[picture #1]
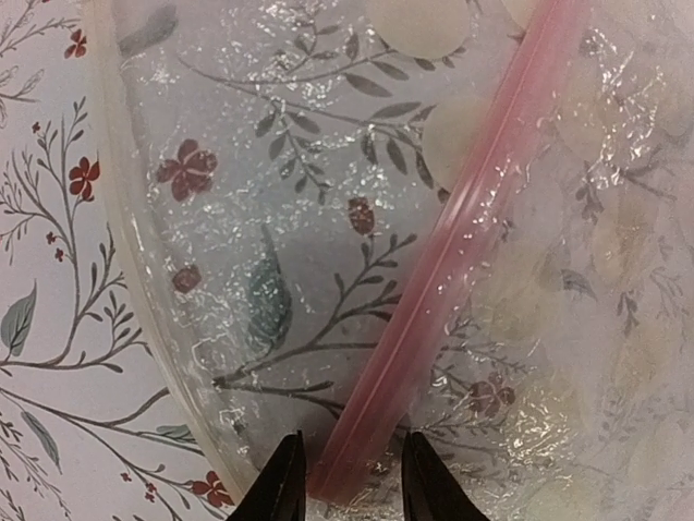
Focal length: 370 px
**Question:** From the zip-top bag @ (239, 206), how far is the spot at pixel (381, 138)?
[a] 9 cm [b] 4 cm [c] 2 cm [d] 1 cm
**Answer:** b

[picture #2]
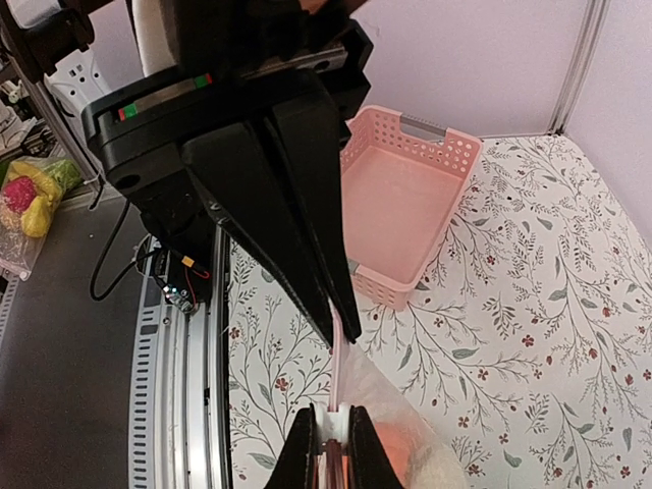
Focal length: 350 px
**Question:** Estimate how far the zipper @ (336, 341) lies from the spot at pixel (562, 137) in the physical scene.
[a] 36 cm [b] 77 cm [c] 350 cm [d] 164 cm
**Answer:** b

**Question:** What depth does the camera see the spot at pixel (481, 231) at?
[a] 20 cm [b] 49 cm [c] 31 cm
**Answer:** b

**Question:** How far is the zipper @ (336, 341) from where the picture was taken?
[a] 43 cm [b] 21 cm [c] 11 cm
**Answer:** c

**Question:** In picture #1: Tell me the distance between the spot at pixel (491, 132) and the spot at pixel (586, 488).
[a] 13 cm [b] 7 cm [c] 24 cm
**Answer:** a

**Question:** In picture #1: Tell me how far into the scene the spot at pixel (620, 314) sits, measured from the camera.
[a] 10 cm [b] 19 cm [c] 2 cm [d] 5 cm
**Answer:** a

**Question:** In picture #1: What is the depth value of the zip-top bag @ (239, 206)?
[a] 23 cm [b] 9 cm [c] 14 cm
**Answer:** b

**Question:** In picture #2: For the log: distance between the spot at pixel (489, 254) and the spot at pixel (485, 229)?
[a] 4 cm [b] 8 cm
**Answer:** a

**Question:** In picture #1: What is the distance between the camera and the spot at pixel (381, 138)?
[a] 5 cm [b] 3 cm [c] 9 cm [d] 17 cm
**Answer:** c

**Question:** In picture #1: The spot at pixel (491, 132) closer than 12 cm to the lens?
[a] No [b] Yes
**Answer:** b

